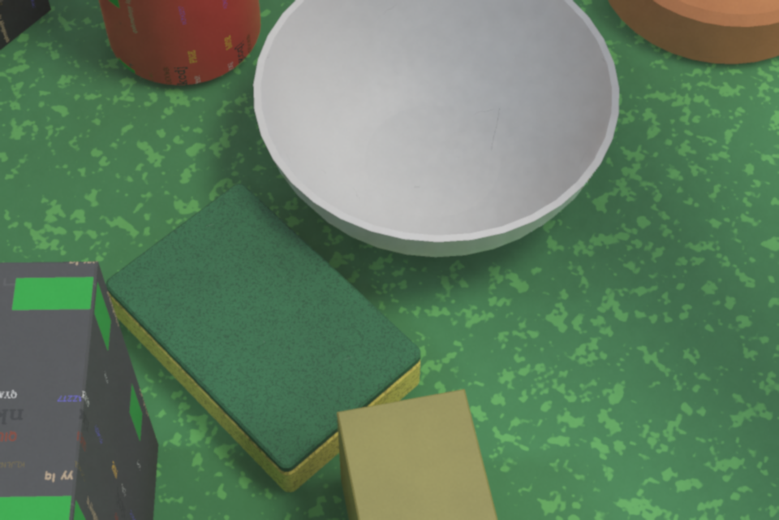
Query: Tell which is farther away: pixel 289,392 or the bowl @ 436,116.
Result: bowl @ 436,116
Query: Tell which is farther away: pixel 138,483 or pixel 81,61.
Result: pixel 81,61
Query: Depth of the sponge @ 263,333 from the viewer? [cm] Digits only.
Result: 57.9
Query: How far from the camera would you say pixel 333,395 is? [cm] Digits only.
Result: 56.5
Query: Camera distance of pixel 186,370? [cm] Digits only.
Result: 57.1
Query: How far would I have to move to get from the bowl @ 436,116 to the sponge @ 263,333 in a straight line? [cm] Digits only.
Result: 14.8
